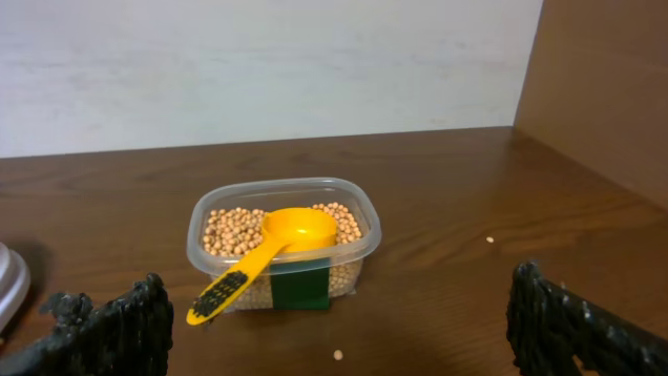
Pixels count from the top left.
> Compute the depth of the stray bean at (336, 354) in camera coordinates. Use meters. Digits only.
0.264
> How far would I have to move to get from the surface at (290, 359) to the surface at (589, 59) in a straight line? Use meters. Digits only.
0.628
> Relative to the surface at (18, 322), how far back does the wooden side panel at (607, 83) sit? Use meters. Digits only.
0.242
